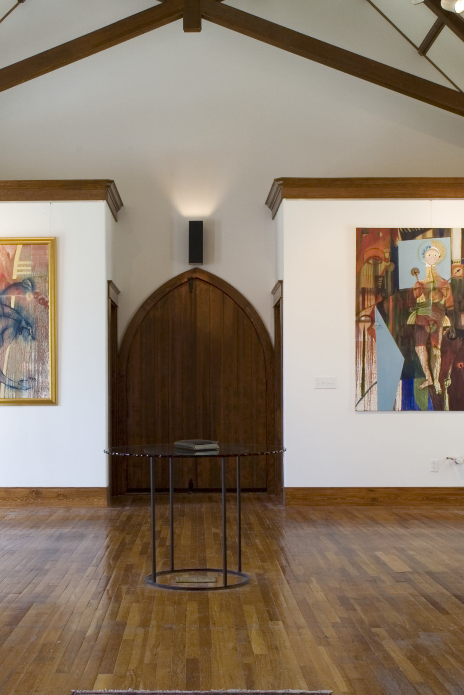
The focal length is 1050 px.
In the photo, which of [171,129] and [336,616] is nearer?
[336,616]

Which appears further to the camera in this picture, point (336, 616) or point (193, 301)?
point (193, 301)

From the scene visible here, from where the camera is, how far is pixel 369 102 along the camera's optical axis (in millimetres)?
11921

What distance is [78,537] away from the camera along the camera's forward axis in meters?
8.54

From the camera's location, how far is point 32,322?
34.0ft

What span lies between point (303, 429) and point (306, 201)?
2.27 meters

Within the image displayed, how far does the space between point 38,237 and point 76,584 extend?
4.71 m

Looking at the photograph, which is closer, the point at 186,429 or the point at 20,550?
the point at 20,550

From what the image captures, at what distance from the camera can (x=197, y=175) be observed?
39.3ft

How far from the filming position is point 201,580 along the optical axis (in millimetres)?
6788

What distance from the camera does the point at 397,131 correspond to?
1190 cm

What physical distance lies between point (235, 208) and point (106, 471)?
3433mm

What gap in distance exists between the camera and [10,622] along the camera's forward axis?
18.3 ft

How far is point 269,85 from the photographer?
470 inches

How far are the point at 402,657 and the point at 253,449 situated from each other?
2.37 meters

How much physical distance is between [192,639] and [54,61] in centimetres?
772

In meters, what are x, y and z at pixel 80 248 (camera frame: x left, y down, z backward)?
(1.52, -0.99, -10.43)

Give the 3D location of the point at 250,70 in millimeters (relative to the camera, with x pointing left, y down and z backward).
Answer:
(-209, -3192, -11943)

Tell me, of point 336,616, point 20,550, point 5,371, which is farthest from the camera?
point 5,371

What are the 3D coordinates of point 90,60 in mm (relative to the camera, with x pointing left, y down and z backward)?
(1622, -3302, -11865)

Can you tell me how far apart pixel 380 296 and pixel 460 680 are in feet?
20.4

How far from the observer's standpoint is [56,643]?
511 centimetres

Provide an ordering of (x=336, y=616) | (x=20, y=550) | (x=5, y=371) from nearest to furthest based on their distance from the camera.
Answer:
(x=336, y=616) < (x=20, y=550) < (x=5, y=371)
